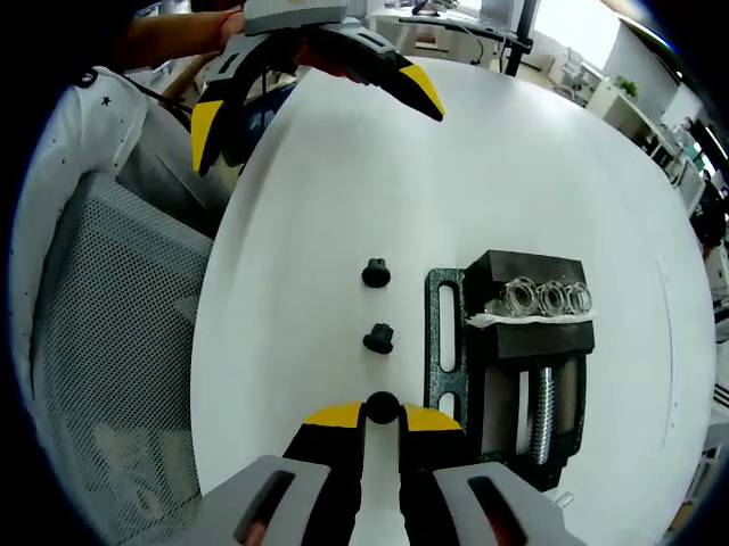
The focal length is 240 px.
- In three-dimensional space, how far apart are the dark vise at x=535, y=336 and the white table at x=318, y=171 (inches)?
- 8.4 inches.
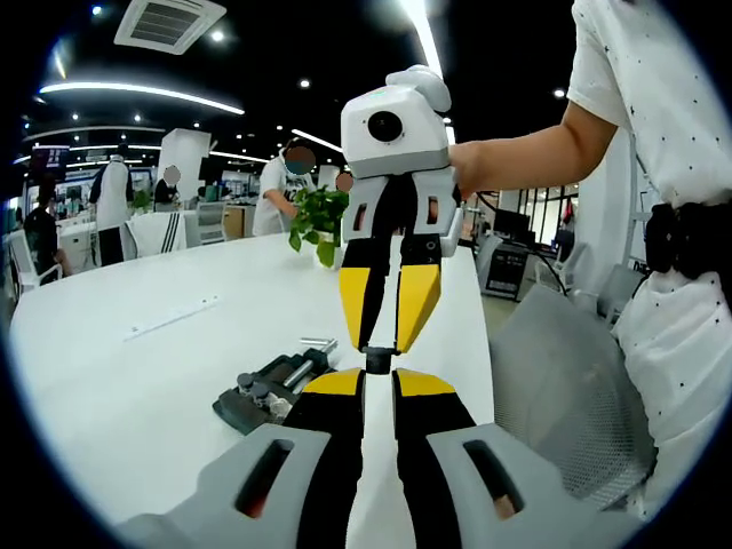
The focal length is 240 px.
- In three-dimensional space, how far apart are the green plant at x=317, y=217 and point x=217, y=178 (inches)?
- 121.3 inches.
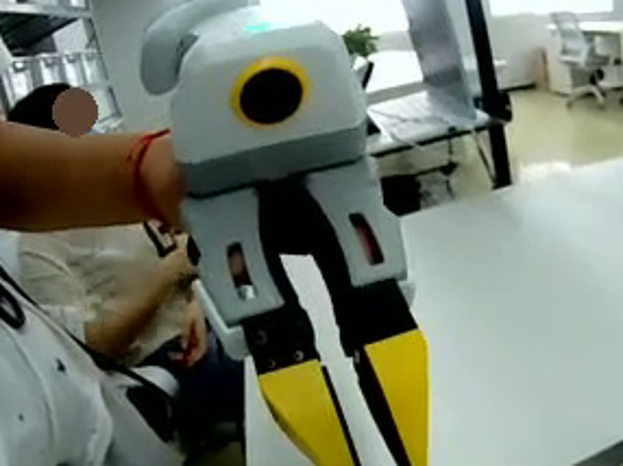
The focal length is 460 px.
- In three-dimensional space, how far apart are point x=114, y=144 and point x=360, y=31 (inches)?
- 126.2 inches.
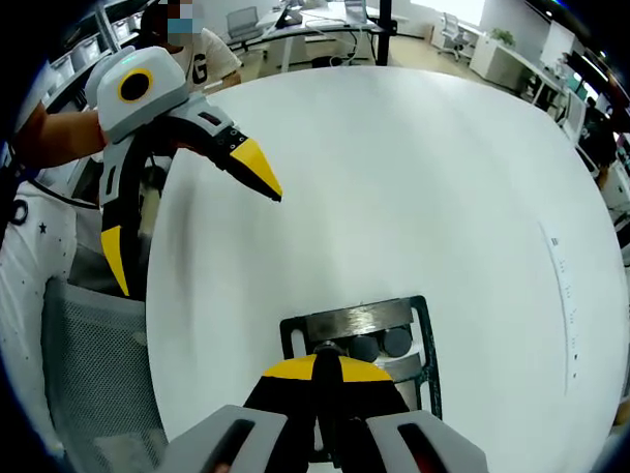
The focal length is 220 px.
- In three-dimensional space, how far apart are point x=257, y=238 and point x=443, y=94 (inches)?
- 18.6 inches.
